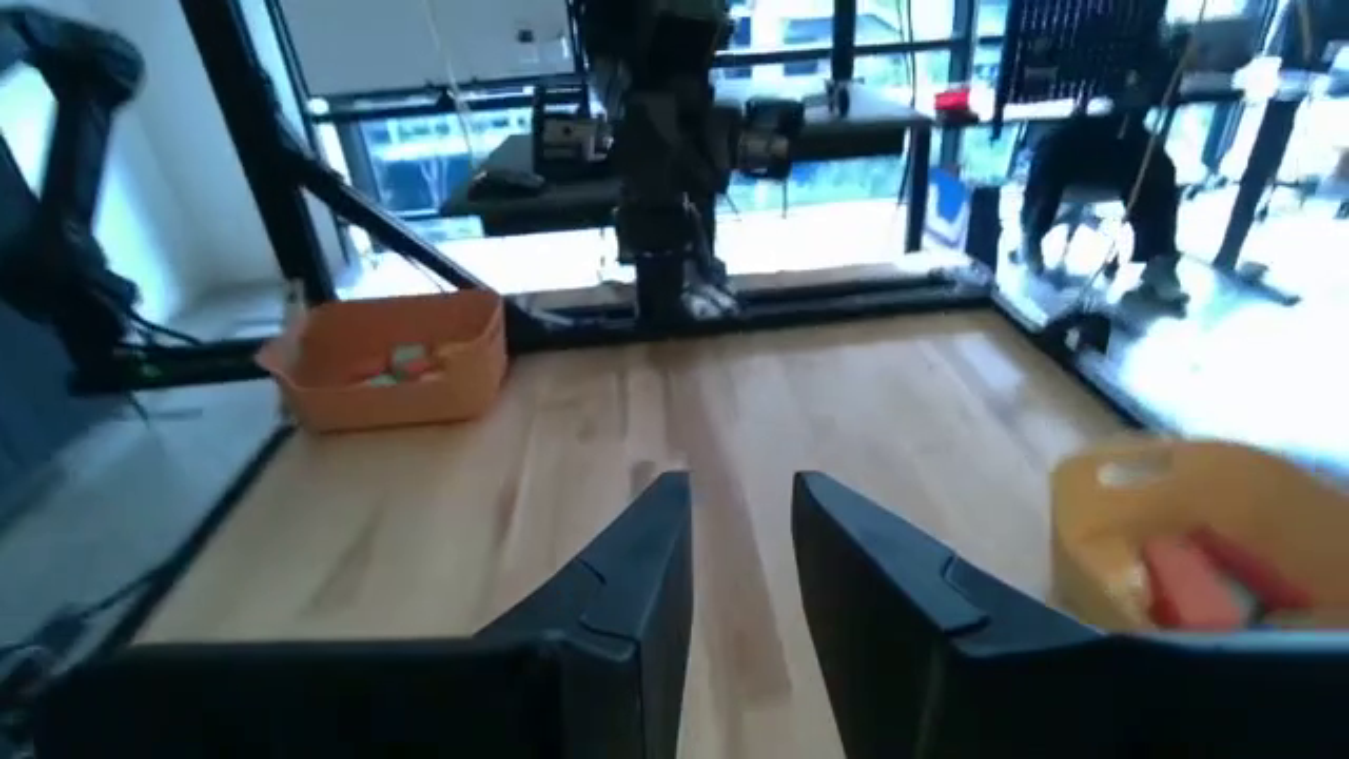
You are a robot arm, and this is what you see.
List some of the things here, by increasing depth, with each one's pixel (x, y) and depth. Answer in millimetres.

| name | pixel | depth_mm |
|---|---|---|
| red object | [1189, 593] | 362 |
| red object | [1267, 585] | 375 |
| orange plastic basket | [1107, 500] | 405 |
| desk | [955, 424] | 580 |
| orange plastic basket | [310, 361] | 669 |
| red object | [958, 100] | 2234 |
| computer monitor | [1219, 45] | 2281 |

